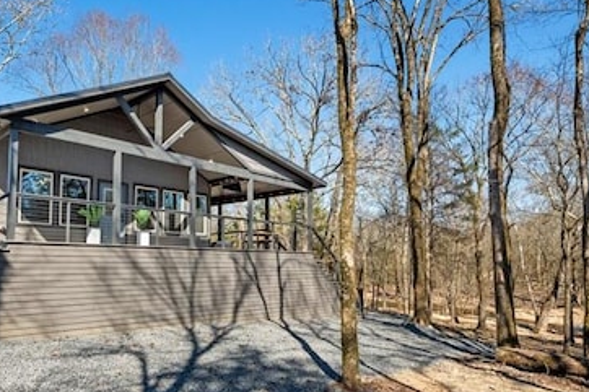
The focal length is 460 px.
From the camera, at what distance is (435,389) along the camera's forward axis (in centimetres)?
582

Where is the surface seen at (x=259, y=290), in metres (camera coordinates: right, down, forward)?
(-0.89, 2.32, 11.09)

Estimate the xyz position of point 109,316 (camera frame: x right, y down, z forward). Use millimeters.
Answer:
(-3459, 2252, 8140)

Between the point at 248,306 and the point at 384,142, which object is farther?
the point at 384,142

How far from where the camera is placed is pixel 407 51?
13.5m

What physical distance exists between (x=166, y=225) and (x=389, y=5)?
8.72 m

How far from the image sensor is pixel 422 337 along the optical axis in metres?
10.3

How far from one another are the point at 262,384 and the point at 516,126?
16.2 m

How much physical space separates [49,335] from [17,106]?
3.96 m

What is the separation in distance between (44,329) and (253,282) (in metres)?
4.91

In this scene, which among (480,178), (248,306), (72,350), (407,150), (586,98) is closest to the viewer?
(72,350)

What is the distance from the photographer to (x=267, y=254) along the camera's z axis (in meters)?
11.4

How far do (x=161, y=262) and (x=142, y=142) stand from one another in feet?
13.1

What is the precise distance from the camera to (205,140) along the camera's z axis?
38.9 feet

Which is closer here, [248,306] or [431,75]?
[248,306]

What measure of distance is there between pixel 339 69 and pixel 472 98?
16.1m

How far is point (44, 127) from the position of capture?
26.2ft

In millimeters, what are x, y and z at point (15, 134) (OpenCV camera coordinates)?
(-4897, -1083, 7594)

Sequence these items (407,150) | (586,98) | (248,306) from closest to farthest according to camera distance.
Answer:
(248,306), (407,150), (586,98)

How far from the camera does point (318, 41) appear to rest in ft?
65.9

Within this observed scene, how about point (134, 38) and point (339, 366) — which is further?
point (134, 38)

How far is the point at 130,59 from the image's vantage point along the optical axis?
21.7 meters

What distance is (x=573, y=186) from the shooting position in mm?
17827
